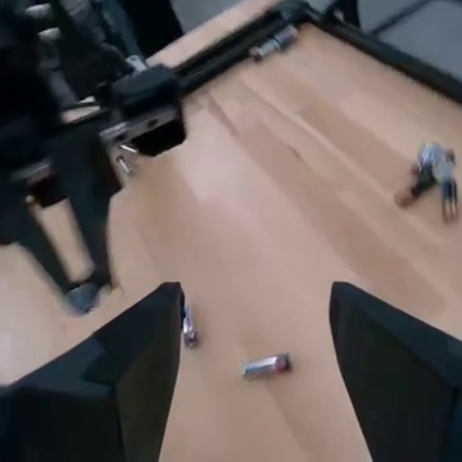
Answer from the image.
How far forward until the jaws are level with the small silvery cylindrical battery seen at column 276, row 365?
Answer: Around 9 inches forward.
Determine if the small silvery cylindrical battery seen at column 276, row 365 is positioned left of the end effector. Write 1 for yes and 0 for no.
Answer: 0
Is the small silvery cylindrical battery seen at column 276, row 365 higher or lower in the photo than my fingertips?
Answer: The small silvery cylindrical battery seen at column 276, row 365 is lower in the photo.
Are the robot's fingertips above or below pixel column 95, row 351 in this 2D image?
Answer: In the 2D image, the robot's fingertips are above pixel column 95, row 351.
